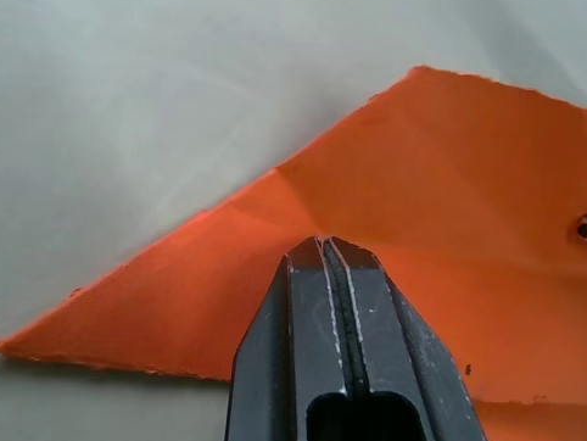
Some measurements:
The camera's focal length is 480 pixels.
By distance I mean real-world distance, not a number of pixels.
distance from the point at (5,9) to the point at (260,138) is roughly fifty-nine millimetres
From the lens, the point at (260,138) is about one hundred eleven millimetres away.
The point at (5,9) sits ninety-seven millimetres from the camera.
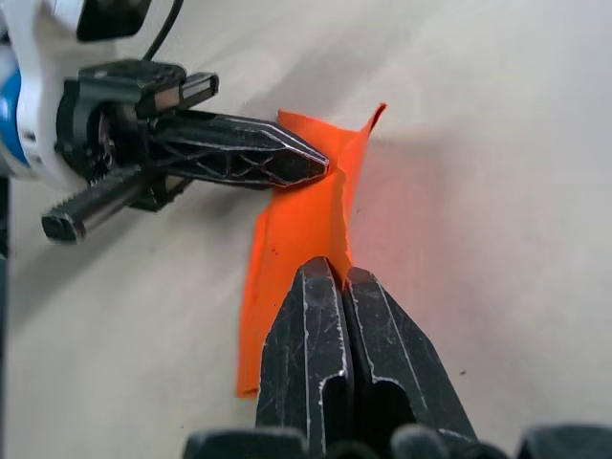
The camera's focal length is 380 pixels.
distance from the point at (437,310) to the point at (88,30) is roughly one hundred sixty-one millimetres
From the lens, the point at (179,171) is about one hundred sixty-three millimetres away.
The point at (542,393) sits ninety millimetres from the camera.
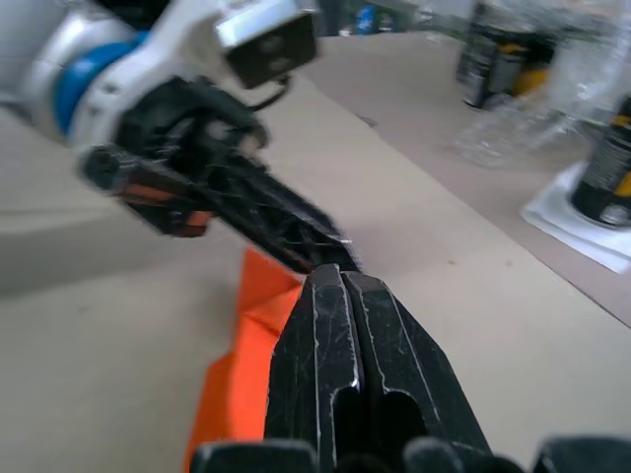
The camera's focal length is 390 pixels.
distance from the point at (424,226) to the point at (36,87) is roughly two hundred thirty-seven millimetres
From the lens, the point at (163,174) is about one hundred forty-one millimetres away.
The point at (424,226) sits two hundred eighty-two millimetres from the camera.
